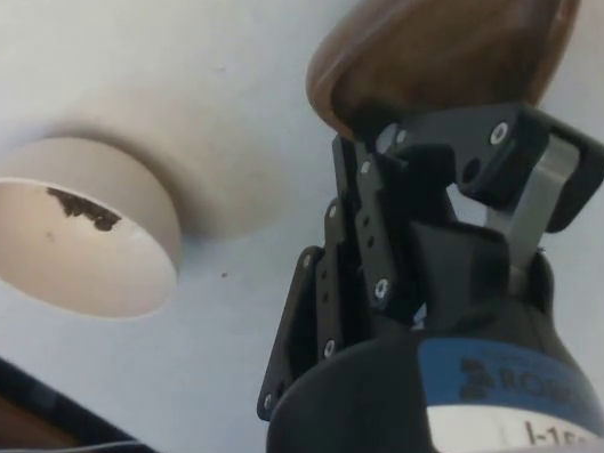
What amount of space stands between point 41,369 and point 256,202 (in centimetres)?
34.8

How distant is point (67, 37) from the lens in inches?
12.57

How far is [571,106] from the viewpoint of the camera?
29.7cm

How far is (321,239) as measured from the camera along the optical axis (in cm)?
39.9

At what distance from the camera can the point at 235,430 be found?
65.0 cm

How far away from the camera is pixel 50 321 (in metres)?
0.545

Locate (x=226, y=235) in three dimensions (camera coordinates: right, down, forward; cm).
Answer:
(-4.5, 0.5, 41.5)

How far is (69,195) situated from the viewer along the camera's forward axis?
0.400 m

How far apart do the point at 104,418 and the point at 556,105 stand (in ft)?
1.815

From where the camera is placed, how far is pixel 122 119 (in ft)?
1.161

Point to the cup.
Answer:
(445, 39)

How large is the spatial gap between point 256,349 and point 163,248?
0.202m

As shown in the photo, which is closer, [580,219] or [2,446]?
[580,219]

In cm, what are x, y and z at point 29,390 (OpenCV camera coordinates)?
(-31.8, 19.2, 80.3)

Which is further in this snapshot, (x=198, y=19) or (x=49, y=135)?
(x=49, y=135)

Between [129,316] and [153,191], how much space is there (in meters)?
0.087

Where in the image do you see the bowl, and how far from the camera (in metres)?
[70,231], 0.415 metres

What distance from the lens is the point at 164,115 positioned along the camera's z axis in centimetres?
34.6

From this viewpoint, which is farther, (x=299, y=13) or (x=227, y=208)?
(x=227, y=208)
